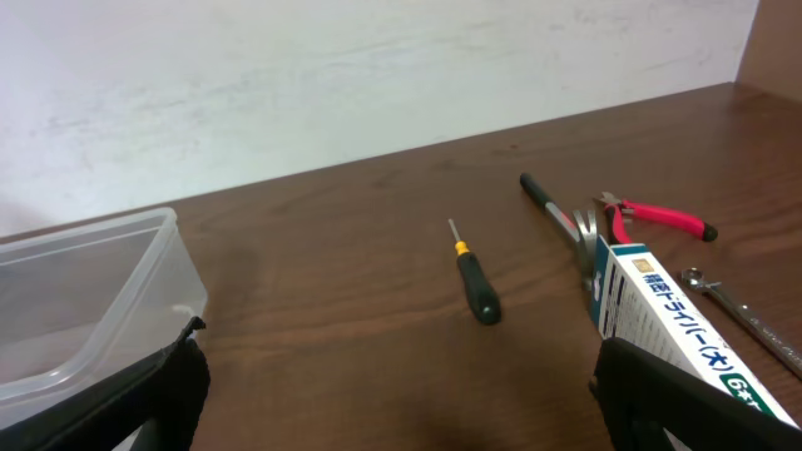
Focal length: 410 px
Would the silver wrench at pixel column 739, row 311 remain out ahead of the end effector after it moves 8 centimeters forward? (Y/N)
Y
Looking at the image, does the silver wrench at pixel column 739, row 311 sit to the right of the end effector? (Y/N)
Y
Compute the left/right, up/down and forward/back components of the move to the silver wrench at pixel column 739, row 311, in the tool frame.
right by 23.1 centimeters, down by 9.6 centimeters and forward by 15.4 centimeters
